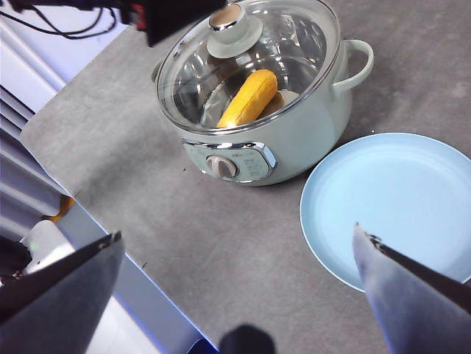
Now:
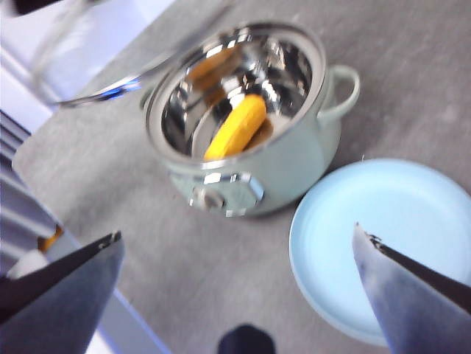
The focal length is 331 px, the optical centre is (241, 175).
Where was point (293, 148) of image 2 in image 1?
[307, 116]
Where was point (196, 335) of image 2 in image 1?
[208, 297]
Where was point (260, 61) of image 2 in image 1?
[273, 36]
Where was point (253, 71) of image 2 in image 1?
[266, 46]
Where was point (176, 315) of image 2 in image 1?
[189, 279]
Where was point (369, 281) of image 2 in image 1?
on the gripper
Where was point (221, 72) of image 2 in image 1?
hidden
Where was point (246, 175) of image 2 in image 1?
[260, 144]
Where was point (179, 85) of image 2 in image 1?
[191, 57]
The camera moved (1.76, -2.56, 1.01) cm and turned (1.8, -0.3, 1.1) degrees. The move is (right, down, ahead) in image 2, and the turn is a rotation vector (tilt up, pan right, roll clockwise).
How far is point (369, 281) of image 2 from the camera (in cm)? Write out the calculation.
Same point in image 1: it moves with the camera, so can't triangulate
Estimated depth ≈ 11.8 cm
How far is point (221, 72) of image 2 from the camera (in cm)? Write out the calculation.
Same point in image 1: hidden, so can't triangulate
Estimated depth ≈ 49.1 cm
